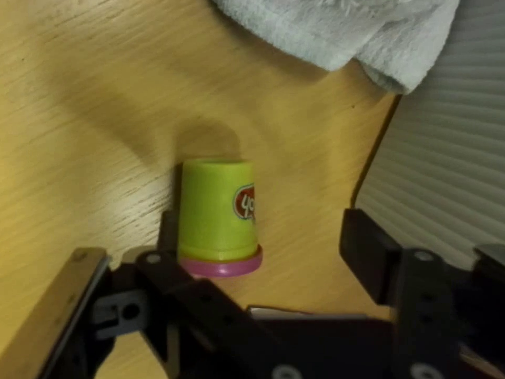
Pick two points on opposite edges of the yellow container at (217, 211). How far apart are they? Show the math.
Real span ≈ 5.7 cm
Edges: (219, 159), (219, 277)
Span in the image = 277 - 159 = 118 px
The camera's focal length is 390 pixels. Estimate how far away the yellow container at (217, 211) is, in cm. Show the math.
Distance from the camera = focal length · real span / span in the image = 390 · 5.7 / 118 = 18.8 cm
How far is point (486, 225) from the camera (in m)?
0.16
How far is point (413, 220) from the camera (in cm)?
19.9
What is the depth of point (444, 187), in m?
0.18
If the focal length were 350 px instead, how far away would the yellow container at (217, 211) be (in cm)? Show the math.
Distance from the camera = focal length · real span / span in the image = 350 · 5.7 / 118 = 16.9 cm
